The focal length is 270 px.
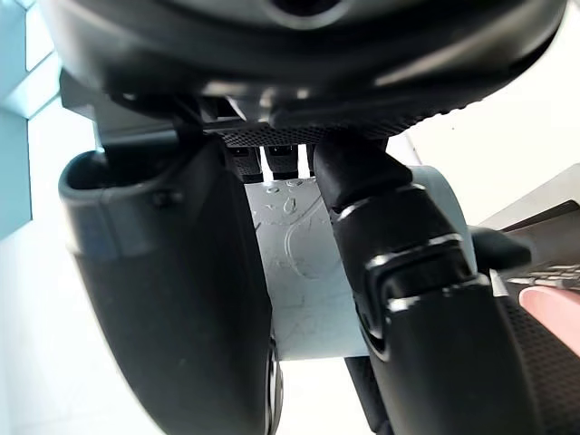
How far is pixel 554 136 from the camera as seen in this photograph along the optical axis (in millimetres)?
231

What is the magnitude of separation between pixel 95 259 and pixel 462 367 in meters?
0.07

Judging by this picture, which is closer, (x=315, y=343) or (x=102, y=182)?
(x=102, y=182)

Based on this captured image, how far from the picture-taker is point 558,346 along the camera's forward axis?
56 millimetres

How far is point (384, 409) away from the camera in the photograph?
3.82 inches

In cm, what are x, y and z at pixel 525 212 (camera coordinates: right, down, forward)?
(26.8, -1.2, 31.9)

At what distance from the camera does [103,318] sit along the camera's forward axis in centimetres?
5.1

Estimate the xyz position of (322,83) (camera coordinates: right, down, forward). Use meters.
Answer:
(0.005, -0.025, 0.049)

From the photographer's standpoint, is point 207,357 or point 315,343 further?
point 315,343

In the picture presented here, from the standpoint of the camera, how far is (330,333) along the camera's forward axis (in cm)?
8.7

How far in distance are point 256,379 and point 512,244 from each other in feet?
0.32

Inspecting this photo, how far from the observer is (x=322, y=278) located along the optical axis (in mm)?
88

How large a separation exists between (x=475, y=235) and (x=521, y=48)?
68 mm

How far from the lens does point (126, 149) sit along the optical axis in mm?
50

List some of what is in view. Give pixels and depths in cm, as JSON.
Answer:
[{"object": "cup", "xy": [304, 290], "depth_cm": 8.8}]

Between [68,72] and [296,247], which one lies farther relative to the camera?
[296,247]

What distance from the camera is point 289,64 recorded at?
4.5cm
